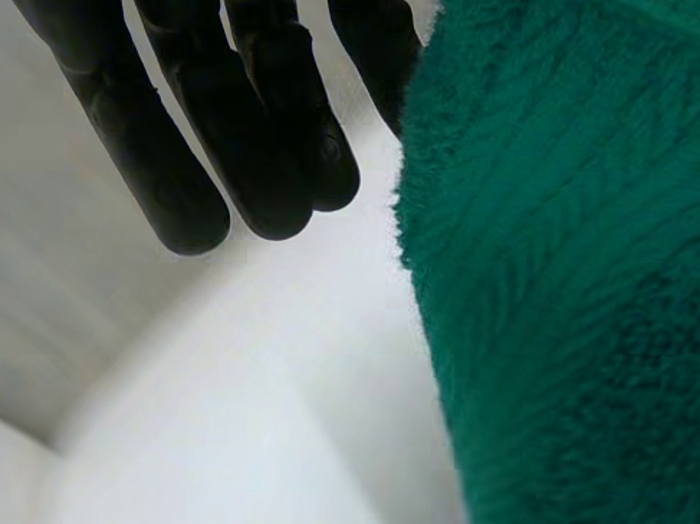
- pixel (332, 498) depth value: 0.315 meters.
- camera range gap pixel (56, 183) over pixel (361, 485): 0.238 meters.
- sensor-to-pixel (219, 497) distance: 0.382 meters.
